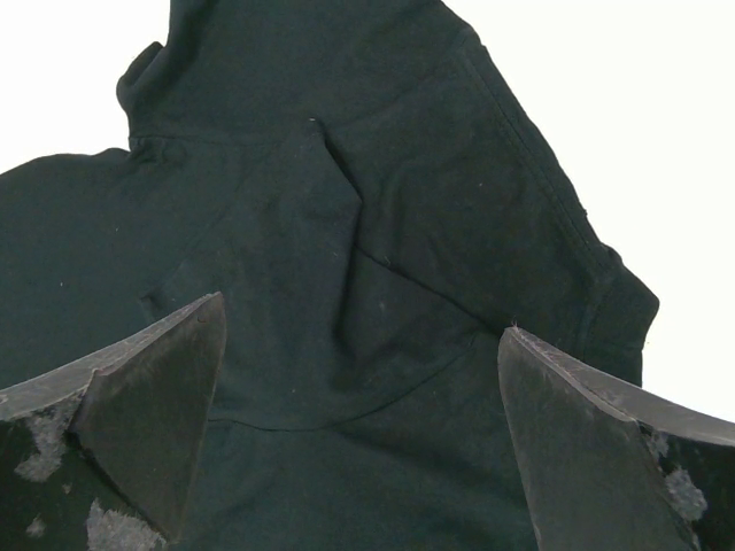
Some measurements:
So how far away from us is the spot at (658,189) in this picture?
236 mm
So how far away from us is the spot at (652,335) in this picture?
238 mm
So how far away from us is the spot at (187,141) in this picture?
332 mm
So how far away from us is the spot at (155,43) in this picture?
337 mm
So how far away from us is the spot at (706,199) in this picture?
229 mm
